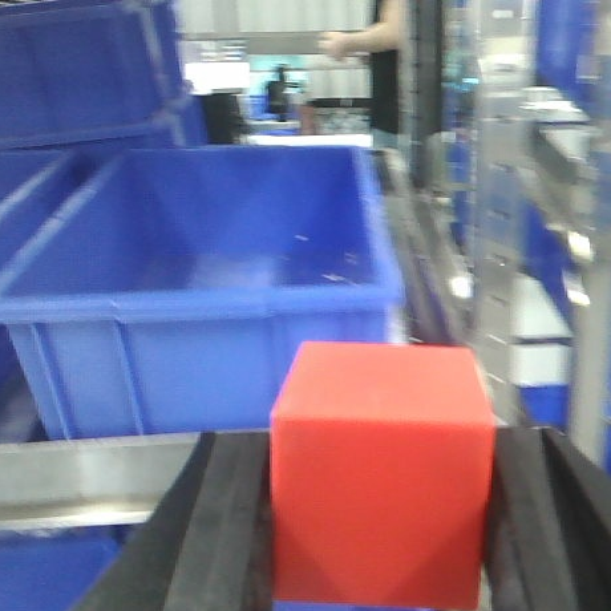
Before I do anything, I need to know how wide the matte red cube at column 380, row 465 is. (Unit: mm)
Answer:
34 millimetres
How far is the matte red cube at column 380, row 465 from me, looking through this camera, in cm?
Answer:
9.9 centimetres
